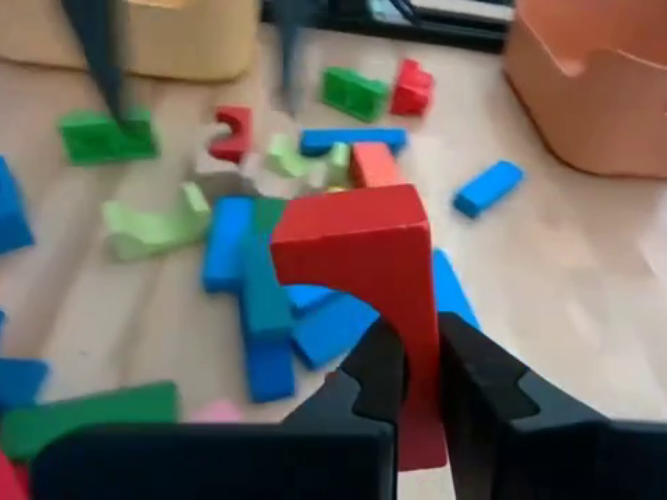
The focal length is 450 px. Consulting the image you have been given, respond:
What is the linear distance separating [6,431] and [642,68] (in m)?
0.461

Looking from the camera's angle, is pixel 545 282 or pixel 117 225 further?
pixel 545 282

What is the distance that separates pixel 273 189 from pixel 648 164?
0.353 metres

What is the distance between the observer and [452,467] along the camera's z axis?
81mm

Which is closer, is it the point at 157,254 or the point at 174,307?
the point at 174,307

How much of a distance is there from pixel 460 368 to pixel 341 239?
30mm

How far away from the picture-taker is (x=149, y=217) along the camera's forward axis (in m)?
0.318

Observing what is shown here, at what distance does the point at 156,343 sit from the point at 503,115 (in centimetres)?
41.1

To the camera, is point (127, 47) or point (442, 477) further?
point (127, 47)

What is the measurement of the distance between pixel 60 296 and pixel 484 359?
0.282m

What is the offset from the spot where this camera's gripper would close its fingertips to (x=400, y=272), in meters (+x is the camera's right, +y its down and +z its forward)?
(-0.008, -0.015, -0.024)

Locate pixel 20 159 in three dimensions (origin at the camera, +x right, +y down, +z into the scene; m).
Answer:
(-0.236, -0.069, 0.362)

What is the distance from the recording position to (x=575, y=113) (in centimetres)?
39.3

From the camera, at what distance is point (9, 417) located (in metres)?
0.221

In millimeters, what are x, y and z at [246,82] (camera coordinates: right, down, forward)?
(-87, -171, 470)

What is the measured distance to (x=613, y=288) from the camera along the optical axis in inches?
12.89

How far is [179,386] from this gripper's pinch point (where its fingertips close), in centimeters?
18.7

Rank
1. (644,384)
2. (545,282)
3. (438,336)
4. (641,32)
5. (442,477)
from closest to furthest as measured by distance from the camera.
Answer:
(438,336) → (442,477) → (644,384) → (545,282) → (641,32)

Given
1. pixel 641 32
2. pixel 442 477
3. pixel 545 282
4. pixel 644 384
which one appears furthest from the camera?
pixel 641 32

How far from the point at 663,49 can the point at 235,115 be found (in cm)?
48.6

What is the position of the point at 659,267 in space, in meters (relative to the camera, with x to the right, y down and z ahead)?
(0.269, 0.014, 0.347)

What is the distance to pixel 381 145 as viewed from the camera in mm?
369

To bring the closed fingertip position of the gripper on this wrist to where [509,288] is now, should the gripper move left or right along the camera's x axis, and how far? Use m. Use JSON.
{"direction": "right", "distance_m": 0.108}

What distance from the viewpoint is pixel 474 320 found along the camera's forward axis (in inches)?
11.03

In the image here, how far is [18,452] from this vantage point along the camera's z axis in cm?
21.0

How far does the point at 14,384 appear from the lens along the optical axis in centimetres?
22.9

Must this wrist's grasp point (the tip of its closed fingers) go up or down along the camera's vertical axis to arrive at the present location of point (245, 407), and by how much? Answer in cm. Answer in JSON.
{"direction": "down", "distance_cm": 6.6}
